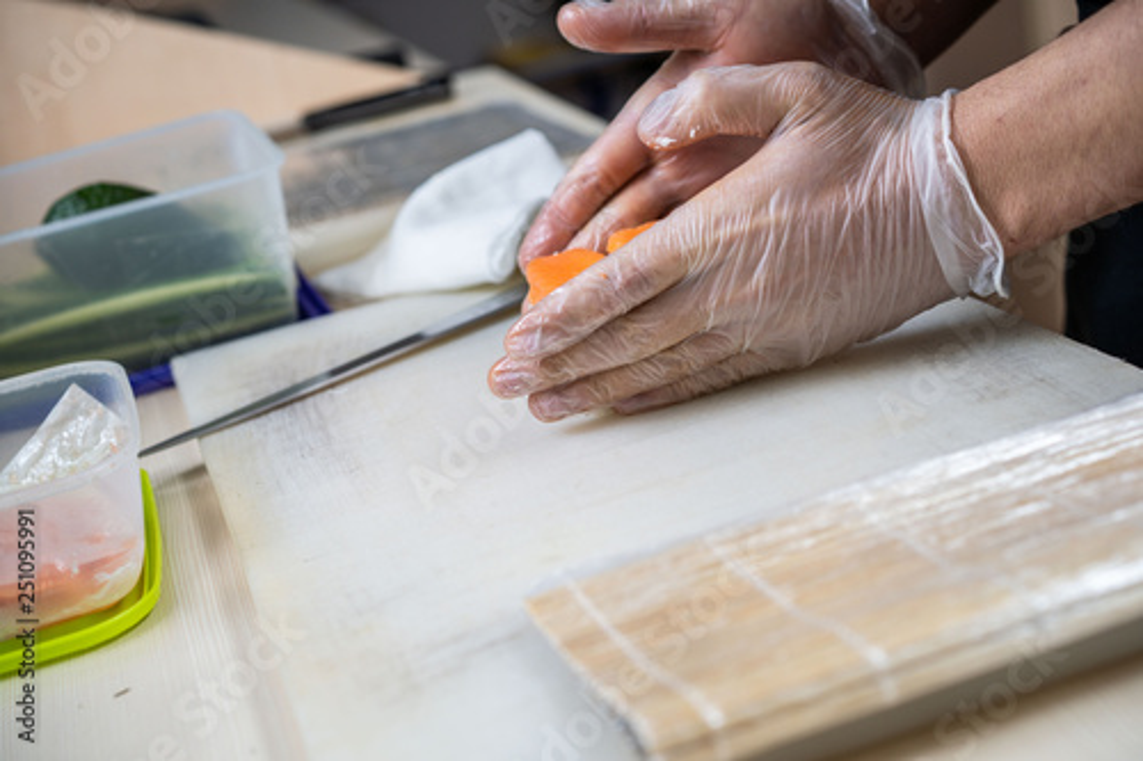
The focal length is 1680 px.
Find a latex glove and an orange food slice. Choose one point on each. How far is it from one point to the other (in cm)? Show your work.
Latex glove: pixel (764, 247), depth: about 61.8 cm
Orange food slice: pixel (556, 270), depth: about 64.8 cm
Offset across the image: about 7.7 cm
Depth offset = 64.8 - 61.8 = 3.0 cm
Distance = sqrt(offset across the image^2 + depth offset^2) = sqrt(7.7^2 + 3.0^2) = 8.3 cm
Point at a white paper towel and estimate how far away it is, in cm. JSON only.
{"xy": [458, 225], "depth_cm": 75.5}
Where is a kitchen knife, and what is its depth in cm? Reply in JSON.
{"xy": [355, 366], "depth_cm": 69.0}
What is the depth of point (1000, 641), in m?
0.48
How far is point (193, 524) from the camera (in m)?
0.63
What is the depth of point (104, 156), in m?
0.81
